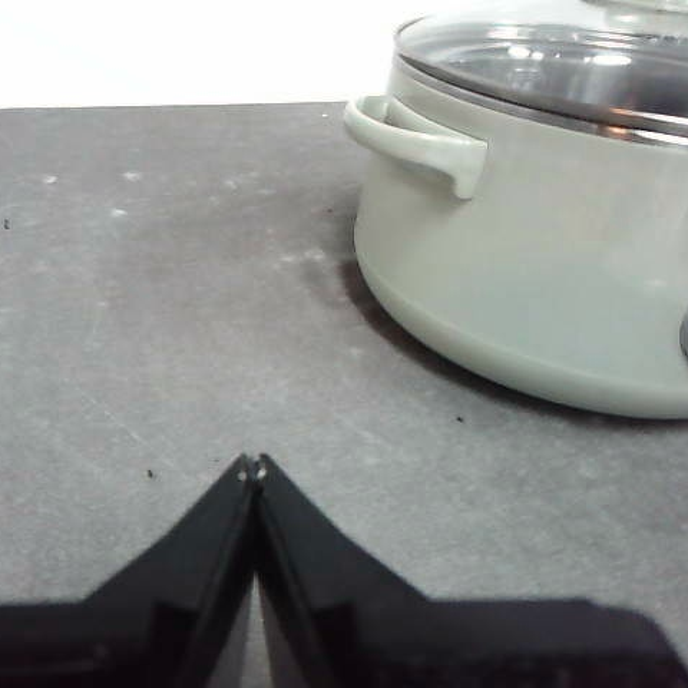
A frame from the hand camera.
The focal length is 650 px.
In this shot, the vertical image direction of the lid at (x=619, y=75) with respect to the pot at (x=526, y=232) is up.
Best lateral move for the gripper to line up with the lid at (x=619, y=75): right.
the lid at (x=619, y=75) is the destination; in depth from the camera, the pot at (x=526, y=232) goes farther
